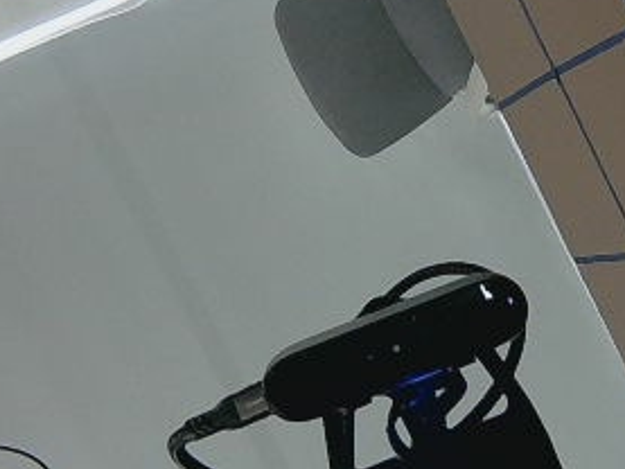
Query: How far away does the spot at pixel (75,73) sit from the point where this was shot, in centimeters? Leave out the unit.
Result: 248.3
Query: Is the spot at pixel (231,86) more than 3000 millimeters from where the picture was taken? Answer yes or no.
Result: no
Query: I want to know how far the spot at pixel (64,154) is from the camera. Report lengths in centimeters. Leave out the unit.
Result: 248.6
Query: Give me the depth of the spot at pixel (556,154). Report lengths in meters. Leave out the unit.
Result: 1.315
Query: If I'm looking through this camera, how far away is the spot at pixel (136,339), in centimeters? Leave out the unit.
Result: 250.9
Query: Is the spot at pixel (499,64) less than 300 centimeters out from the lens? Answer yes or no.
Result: yes
